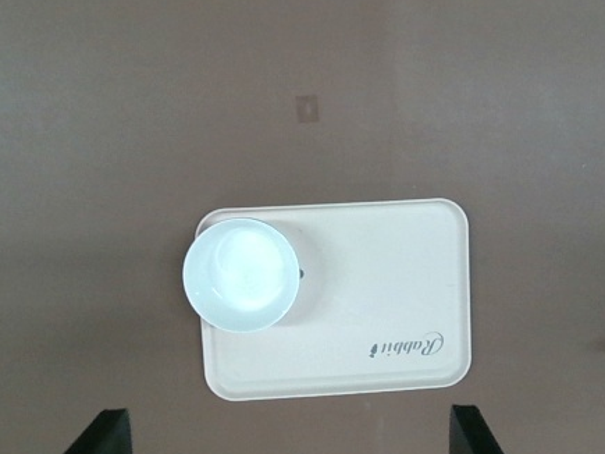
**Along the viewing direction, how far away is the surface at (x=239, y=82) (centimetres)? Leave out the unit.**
59.4

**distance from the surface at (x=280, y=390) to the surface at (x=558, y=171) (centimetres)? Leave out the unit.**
40.8

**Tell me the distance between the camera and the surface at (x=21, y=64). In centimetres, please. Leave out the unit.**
59.1

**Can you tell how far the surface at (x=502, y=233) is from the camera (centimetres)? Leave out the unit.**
61.3

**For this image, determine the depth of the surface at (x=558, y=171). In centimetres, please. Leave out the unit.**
60.6

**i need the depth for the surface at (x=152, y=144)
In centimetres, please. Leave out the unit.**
60.1

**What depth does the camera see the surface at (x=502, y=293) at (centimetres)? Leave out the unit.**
62.1

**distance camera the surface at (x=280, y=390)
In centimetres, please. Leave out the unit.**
62.8

